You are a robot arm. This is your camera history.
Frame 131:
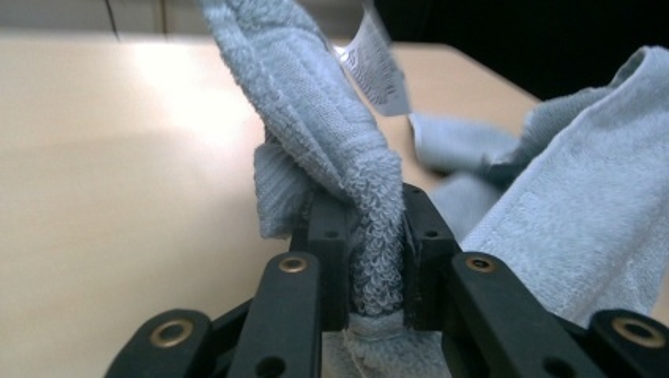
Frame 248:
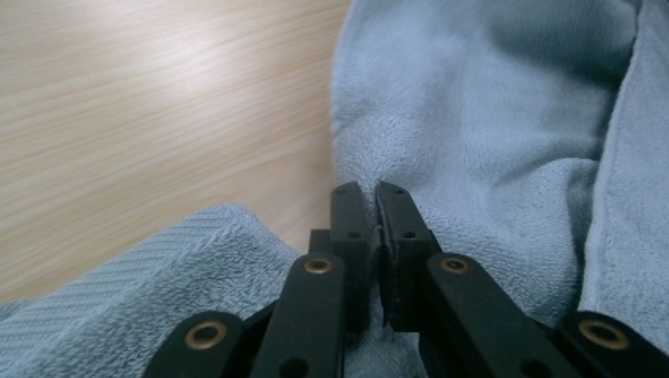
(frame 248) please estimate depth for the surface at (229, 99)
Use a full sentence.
Judging by eye, the surface at (229, 99) is 8.5 in from the camera.
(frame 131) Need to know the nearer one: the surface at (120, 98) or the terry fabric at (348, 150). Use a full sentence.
Comparing the surface at (120, 98) and the terry fabric at (348, 150), the smaller distance from the camera belongs to the terry fabric at (348, 150).
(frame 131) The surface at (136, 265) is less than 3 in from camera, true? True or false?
false
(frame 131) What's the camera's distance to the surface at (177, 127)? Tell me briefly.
The depth of the surface at (177, 127) is 11.0 in.
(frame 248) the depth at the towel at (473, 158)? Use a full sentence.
The distance between the lens and the towel at (473, 158) is 7.5 in.
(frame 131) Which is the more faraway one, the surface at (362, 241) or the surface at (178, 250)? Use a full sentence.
Between the surface at (362, 241) and the surface at (178, 250), the more distant from the lens is the surface at (178, 250).
